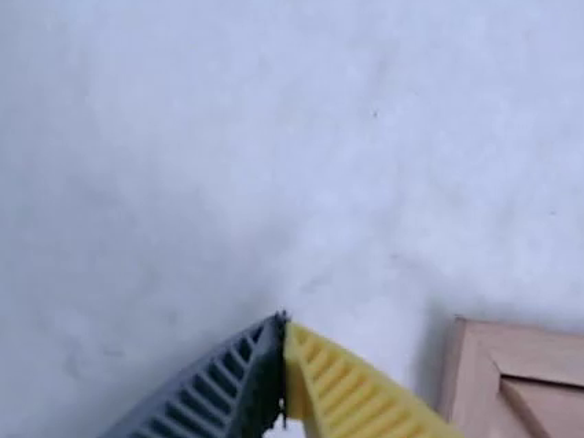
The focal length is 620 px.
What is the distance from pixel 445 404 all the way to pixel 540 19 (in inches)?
3.06

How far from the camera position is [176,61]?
0.12 meters

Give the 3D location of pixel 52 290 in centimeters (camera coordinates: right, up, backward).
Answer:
(-4.6, -1.4, -12.0)

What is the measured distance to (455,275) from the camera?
0.405ft

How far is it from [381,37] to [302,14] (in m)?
0.02

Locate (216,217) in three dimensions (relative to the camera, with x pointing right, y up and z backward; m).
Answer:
(-0.015, 0.000, -0.122)

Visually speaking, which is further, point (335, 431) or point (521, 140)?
point (521, 140)

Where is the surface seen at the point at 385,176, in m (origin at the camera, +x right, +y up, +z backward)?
(0.018, 0.008, -0.123)

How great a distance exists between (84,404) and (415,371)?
6.4 cm

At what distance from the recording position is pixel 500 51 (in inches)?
4.86

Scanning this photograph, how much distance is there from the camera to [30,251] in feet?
0.40

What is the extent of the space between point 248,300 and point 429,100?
0.05m

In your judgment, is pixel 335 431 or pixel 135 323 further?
pixel 135 323

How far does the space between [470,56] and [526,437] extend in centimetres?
7.5

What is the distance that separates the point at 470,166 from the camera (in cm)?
12.4

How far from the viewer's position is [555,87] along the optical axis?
0.12 m

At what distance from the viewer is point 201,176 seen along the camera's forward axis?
0.12 metres

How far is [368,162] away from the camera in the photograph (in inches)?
4.83

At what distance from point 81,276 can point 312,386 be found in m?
0.05

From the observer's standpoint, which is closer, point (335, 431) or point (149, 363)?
point (335, 431)

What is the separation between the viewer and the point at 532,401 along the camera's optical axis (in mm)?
117
